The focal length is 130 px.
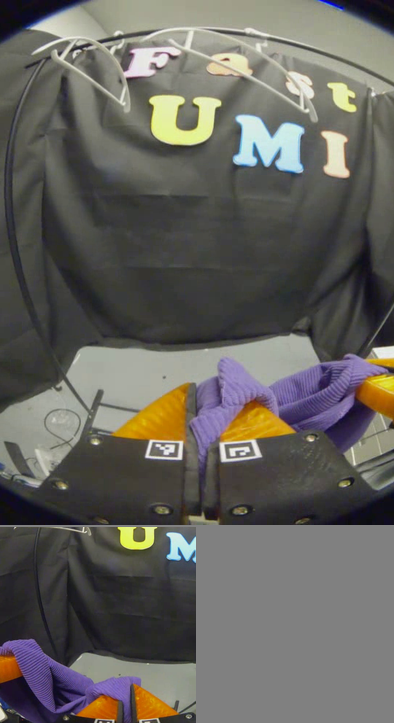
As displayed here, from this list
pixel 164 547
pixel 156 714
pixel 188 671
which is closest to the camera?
pixel 156 714

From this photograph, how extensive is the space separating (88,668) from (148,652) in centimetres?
62.0

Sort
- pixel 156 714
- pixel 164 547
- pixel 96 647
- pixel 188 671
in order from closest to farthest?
1. pixel 156 714
2. pixel 164 547
3. pixel 188 671
4. pixel 96 647

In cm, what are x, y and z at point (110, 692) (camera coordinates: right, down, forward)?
(0.9, 7.7, 11.2)

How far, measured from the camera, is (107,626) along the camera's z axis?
3.733 feet

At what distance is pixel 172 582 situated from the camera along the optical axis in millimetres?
731

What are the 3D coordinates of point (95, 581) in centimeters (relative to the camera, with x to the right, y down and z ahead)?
(-3.2, -39.9, 97.6)

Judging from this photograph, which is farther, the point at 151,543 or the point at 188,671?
the point at 188,671

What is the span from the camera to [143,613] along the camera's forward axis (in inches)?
36.62

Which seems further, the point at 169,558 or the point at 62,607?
the point at 62,607

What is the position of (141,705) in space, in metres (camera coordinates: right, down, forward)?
(0.034, 0.081, 0.087)

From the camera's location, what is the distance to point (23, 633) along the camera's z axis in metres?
0.844

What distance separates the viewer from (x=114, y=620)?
1072 mm

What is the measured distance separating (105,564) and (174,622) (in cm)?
74.0

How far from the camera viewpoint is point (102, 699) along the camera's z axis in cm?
10.5

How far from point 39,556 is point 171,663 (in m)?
1.588

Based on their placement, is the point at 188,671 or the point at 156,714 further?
the point at 188,671

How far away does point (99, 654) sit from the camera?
52.77 inches

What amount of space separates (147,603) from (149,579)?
0.668 ft

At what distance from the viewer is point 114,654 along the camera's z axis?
128.3 cm

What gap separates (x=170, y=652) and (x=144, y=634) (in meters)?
0.331

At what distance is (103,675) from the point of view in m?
1.084

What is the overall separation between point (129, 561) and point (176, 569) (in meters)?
0.349
